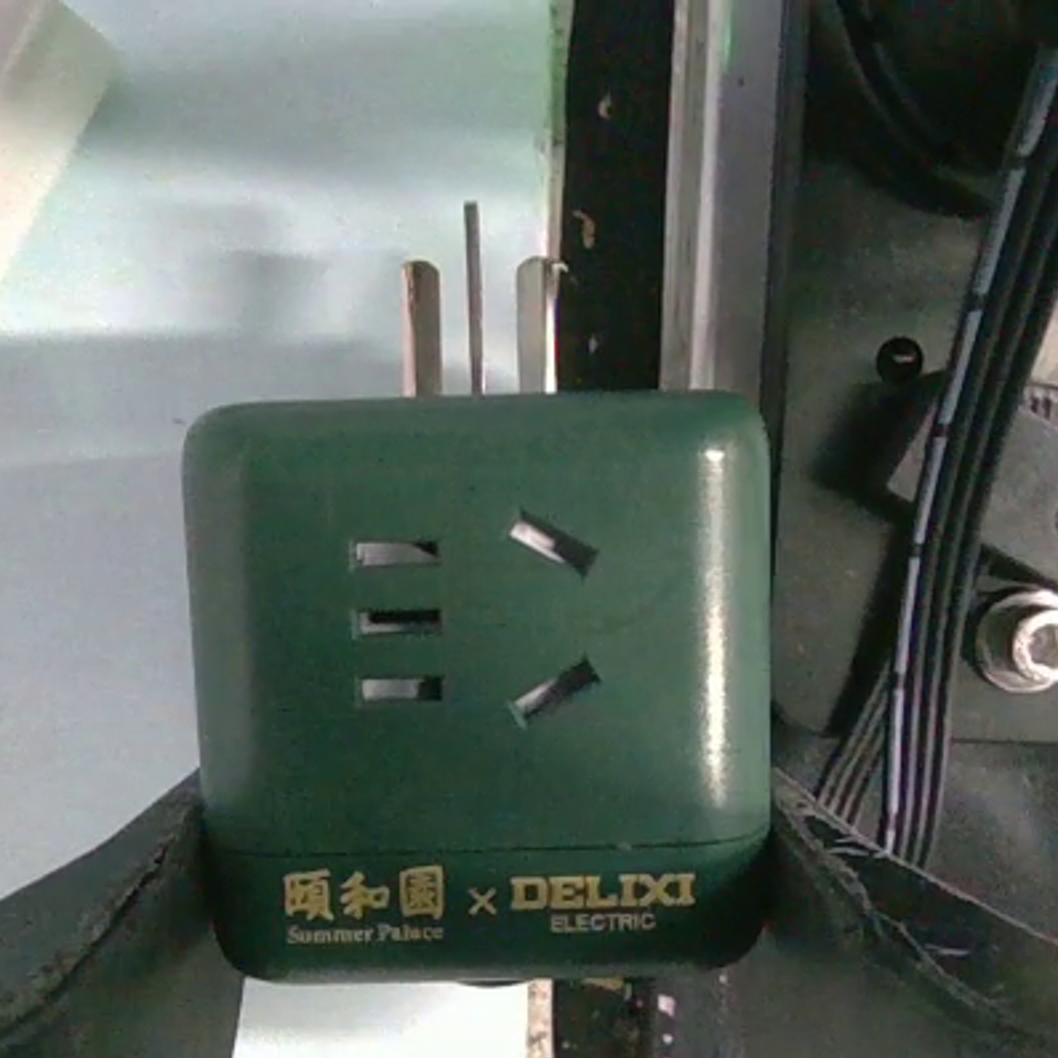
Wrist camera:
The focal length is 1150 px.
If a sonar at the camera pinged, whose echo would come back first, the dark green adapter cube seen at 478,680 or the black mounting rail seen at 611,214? The dark green adapter cube
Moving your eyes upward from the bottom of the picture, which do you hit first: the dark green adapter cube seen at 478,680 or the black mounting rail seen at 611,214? The dark green adapter cube
